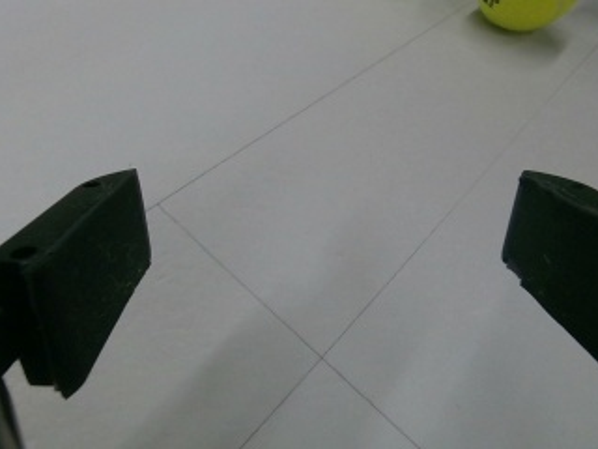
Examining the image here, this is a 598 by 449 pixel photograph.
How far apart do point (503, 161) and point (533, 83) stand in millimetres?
85

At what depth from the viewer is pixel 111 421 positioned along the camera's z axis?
12.0 cm

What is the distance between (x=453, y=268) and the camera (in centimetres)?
16.5

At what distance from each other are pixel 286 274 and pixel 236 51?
0.486 ft

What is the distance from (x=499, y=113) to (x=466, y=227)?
3.63 inches

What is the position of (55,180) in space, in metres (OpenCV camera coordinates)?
(-0.103, -0.019, 0.171)

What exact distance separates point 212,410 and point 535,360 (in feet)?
0.377

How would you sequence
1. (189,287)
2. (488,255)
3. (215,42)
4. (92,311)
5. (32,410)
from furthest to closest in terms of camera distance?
(215,42) → (488,255) → (189,287) → (32,410) → (92,311)

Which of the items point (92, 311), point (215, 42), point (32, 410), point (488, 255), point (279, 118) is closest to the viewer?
point (92, 311)

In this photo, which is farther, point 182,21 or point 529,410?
point 182,21

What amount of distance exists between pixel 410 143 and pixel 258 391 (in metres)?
0.140

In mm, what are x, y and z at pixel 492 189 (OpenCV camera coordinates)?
(93, -17, 193)

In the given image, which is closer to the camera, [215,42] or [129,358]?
[129,358]

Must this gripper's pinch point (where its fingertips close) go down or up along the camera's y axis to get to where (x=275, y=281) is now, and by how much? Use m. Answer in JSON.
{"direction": "down", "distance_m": 0.026}

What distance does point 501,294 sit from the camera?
160mm

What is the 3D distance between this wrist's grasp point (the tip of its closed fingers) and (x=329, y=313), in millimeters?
55

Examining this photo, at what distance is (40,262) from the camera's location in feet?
0.200

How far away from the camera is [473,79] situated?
0.810ft

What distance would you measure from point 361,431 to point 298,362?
1.14 inches

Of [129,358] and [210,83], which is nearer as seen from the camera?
[129,358]

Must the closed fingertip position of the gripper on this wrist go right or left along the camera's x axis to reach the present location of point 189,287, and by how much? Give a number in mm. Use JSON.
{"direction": "left", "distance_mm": 45}

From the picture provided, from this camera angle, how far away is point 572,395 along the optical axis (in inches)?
5.48

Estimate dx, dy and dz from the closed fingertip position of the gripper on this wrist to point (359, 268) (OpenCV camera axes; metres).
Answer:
(0.019, 0.022, 0.052)

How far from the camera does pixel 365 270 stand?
16.0cm

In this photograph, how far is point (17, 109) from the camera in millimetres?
196

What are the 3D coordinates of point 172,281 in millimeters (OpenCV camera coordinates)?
(-46, 21, 148)

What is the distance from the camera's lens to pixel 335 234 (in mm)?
168
